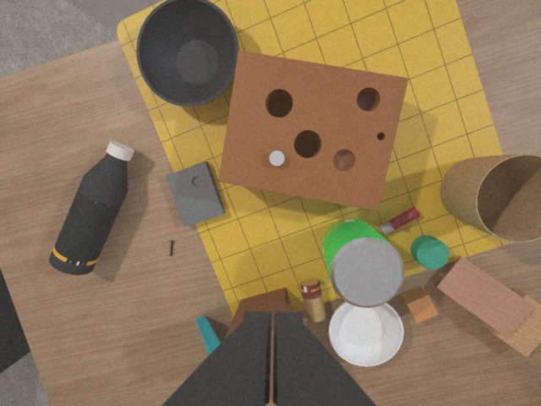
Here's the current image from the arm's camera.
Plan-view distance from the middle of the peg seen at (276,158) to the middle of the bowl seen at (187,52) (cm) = 16.1 centimeters
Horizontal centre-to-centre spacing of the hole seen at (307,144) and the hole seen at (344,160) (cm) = 4.2 centimeters
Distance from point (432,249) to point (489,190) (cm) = 10.0 centimeters
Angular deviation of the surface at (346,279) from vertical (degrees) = 90 deg
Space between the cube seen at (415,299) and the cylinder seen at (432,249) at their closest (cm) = 3.1 centimeters
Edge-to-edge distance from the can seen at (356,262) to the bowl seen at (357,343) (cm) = 2.5 centimeters
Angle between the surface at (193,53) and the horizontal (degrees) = 0 deg
